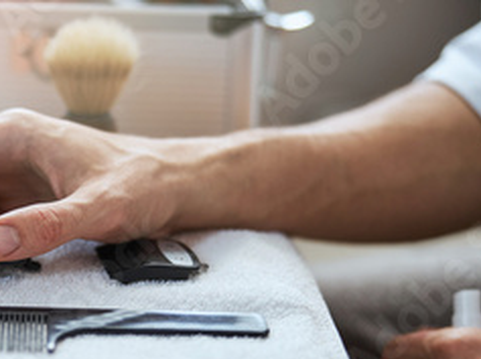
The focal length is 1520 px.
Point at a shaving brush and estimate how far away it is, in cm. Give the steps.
Pixel: (92, 67)
Endpoints: (88, 124), (94, 17)
Size in pixels = √((94 − 88)² + (124 − 17)²) = 107 px
Physical size ≈ 5.8 cm
Distance from the camera = focal length × physical size ÷ size in pixels = 1520 × 5.8 ÷ 107 = 82.4 cm
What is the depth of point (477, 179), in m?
0.881
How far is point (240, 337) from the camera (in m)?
0.633
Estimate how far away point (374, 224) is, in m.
0.869
